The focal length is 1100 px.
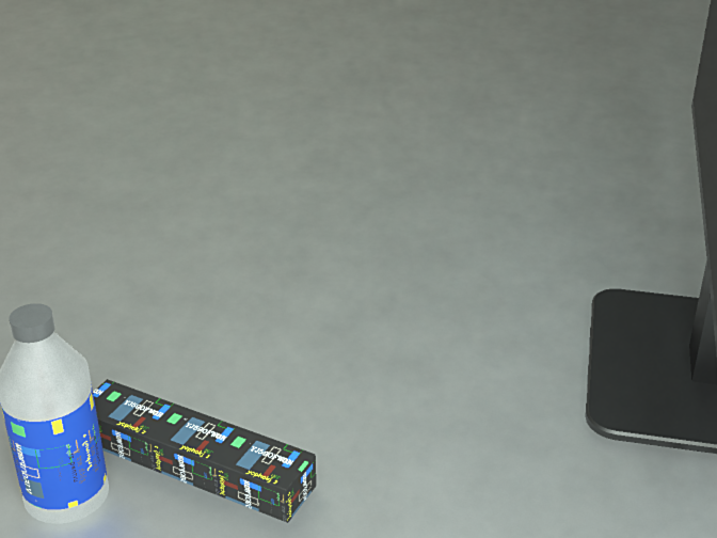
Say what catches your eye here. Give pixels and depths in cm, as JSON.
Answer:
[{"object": "bottle", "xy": [51, 421], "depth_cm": 79.7}, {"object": "box", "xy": [204, 451], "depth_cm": 86.8}]

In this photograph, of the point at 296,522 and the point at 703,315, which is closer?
the point at 296,522

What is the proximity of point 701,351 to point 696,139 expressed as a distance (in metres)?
0.230

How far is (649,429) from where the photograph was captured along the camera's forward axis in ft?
3.042

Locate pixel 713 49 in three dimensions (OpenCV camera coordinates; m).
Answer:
(0.327, -0.202, 1.016)

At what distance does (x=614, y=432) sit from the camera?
0.926 meters

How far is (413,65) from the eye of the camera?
1.597 metres

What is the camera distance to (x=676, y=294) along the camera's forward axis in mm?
1112

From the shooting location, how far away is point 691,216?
1.240m

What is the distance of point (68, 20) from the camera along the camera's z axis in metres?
1.748

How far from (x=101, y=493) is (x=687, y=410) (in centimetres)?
49.5

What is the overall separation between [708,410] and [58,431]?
54.0cm

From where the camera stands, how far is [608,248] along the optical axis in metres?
1.184

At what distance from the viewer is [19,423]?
799 mm

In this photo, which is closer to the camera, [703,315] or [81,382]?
[81,382]

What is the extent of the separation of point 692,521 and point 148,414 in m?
0.441

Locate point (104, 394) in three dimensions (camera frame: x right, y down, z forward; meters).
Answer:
(-0.214, 0.105, 0.926)

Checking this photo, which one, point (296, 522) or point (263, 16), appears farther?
point (263, 16)
